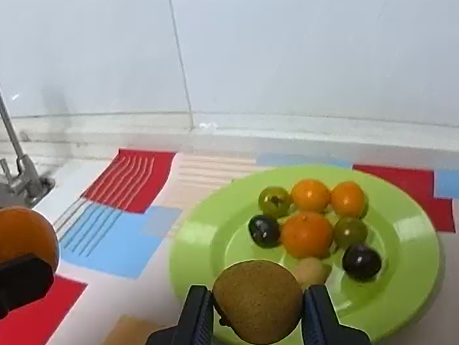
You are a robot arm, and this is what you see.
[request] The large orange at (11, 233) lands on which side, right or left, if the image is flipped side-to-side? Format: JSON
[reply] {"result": "right"}
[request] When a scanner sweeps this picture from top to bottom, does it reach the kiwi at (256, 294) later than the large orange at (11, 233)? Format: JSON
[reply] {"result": "yes"}
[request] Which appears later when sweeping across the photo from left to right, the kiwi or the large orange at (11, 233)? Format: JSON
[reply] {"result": "the kiwi"}
